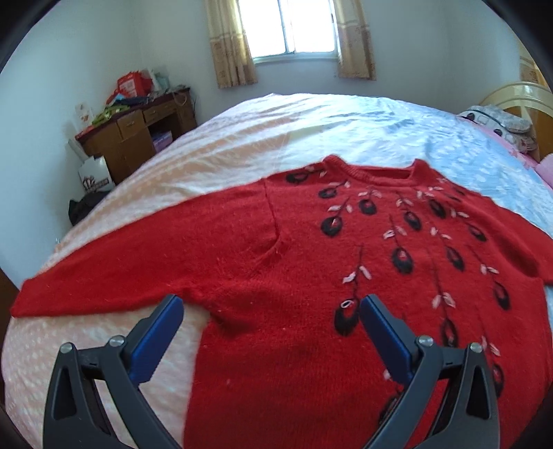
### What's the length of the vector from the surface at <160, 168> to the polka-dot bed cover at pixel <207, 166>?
11.0 cm

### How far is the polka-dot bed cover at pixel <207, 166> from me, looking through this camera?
31.8 cm

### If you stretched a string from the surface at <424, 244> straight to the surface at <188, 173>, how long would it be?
32.8 cm

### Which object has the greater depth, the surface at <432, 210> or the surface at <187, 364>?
The surface at <432, 210>

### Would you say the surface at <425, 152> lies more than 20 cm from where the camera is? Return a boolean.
True

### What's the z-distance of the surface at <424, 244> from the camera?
16.1 cm

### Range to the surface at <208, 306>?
14.4 cm

